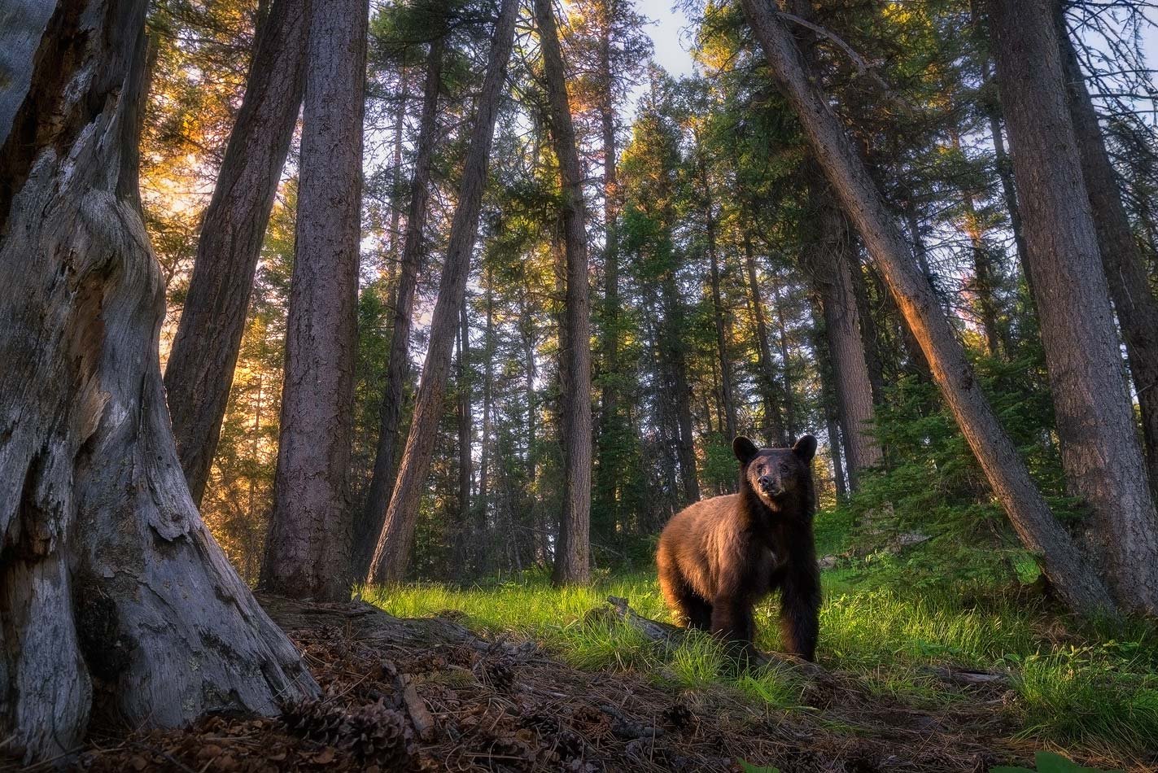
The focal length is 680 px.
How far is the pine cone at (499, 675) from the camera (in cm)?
351.4
